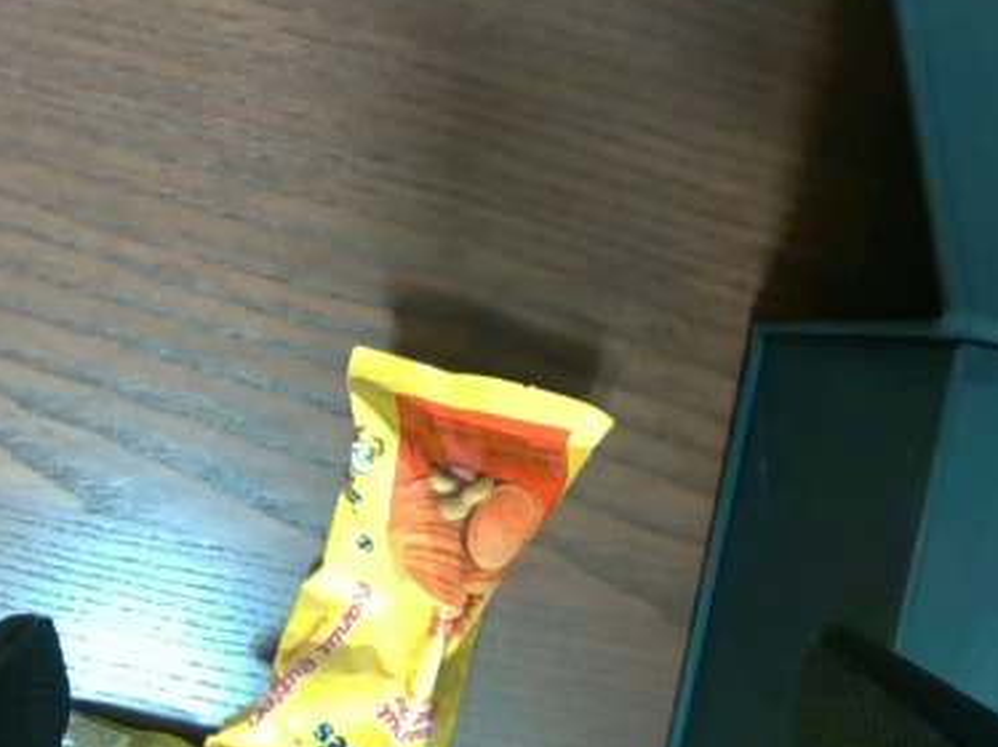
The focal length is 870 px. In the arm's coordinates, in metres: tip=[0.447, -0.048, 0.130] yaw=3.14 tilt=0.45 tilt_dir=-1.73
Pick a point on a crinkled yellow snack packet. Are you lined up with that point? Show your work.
Crinkled yellow snack packet: at (473, 449)
Where the gripper would land: (384, 505)
Offset right in the image: about 0.021 m
Offset up in the image: about 0.012 m
Image right, in the arm's axes = (cos(yaw), sin(yaw)) = (cos(3.14), sin(3.14)) = (-1.000, 0.002)
Image up, in the arm's axes = (-sin(yaw), cos(yaw)) = (-0.002, -1.000)
Move = offset right * image right + offset up * image up = 0.021 * (-1.000, 0.002) + 0.012 * (-0.002, -1.000) = (-0.021, -0.012) m
Goal = tip + move = (0.447, -0.048) + (-0.021, -0.012) = (0.426, -0.060) m
Length of the move = sqrt((-0.021)^2 + (-0.012)^2) = 0.024 m
Lined up (within 0.02 m)? 0.024 >= 0.02, so no
